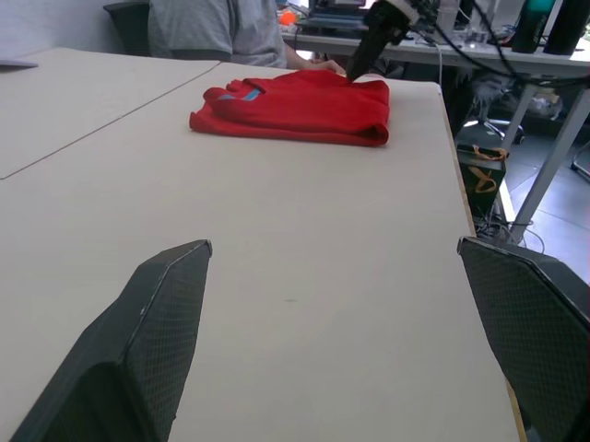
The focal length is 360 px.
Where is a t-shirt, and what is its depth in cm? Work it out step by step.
Position in the image: (236, 31)
Edges: (149, 34), (279, 34)
Size in pixels = 279 - 149 = 130 px
Physical size: about 31.7 cm
Depth = focal length * physical size / size in pixels = 360 * 31.7 / 130 = 87.8 cm
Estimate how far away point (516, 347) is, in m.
0.076
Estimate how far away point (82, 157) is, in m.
0.341
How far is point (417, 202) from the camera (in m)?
0.303
